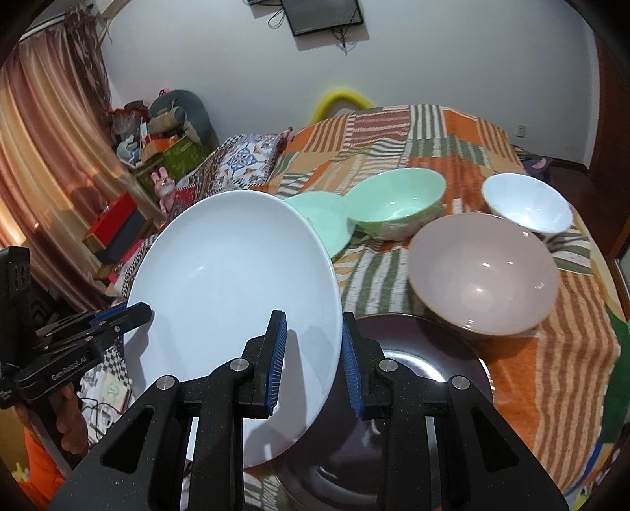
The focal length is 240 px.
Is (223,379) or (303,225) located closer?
(223,379)

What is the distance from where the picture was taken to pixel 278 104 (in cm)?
130.0

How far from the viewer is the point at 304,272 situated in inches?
5.23

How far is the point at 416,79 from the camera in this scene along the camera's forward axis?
1.01 meters

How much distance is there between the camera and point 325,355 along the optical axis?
0.11m

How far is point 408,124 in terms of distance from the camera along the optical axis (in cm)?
55.6

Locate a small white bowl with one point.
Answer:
(527, 204)

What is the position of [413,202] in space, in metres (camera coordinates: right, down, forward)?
(0.152, -0.086, 0.324)

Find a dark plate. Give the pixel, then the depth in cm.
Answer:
(453,350), 16.9 cm

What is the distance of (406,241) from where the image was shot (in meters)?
0.27

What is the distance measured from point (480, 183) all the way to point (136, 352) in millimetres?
498

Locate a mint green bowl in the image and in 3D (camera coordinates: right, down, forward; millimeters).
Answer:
(397,202), at (133, -88, 339)

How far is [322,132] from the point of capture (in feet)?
2.31

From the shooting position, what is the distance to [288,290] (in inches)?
5.45

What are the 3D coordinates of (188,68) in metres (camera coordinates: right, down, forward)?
(-0.806, -1.294, 1.088)

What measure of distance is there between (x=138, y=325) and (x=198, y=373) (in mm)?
67

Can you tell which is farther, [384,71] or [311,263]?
[384,71]

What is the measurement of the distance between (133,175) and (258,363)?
1799mm

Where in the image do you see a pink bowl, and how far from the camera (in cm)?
[484, 279], 20.8 cm

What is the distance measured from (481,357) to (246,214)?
0.22m

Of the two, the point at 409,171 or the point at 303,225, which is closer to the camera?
the point at 303,225
